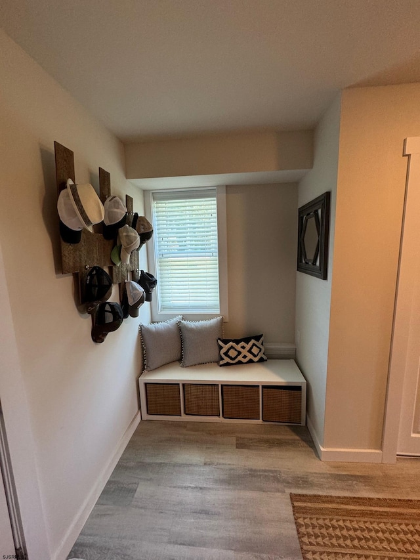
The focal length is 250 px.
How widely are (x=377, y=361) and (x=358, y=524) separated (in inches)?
36.4

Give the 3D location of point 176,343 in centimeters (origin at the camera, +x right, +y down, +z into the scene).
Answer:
(-34, 63, 247)

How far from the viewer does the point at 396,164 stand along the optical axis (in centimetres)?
150

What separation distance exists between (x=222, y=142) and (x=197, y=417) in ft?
7.89

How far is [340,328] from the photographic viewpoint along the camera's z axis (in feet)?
5.47

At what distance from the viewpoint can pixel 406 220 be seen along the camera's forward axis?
152cm

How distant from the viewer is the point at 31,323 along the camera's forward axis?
1.12m

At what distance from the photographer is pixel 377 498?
1.55 meters

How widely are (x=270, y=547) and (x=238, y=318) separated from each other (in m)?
1.67

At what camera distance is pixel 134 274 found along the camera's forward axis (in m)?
2.17

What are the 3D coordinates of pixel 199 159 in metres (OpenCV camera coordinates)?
(-0.09, -0.98, 2.04)

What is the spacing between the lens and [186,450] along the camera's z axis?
1970mm

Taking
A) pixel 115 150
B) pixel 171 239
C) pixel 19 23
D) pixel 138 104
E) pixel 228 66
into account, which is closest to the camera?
pixel 19 23

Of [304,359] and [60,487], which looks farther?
[304,359]

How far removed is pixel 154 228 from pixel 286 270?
1428 mm

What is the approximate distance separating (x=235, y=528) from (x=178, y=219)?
2.40 m

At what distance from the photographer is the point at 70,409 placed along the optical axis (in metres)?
1.37

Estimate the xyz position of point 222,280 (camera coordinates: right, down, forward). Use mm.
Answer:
(133, 7, 2586)

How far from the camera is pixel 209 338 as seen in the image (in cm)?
248

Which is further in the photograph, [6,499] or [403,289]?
[403,289]

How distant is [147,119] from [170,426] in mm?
2488

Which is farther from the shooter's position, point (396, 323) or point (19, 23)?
point (396, 323)

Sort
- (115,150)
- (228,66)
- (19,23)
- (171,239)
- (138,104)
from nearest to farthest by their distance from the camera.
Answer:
(19,23) → (228,66) → (138,104) → (115,150) → (171,239)
